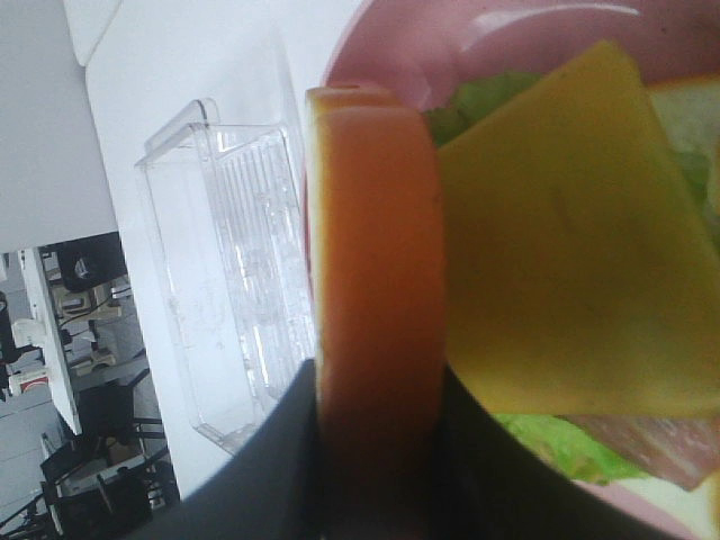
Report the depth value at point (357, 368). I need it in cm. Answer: Approx. 7.9cm.
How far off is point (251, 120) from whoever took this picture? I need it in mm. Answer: Approx. 342mm.
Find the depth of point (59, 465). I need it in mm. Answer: Approx. 2807mm.
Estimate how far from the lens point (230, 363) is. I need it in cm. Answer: Approx. 42.8cm.
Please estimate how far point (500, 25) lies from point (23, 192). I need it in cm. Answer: Approx. 65.2cm.
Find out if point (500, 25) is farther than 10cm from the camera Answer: Yes.
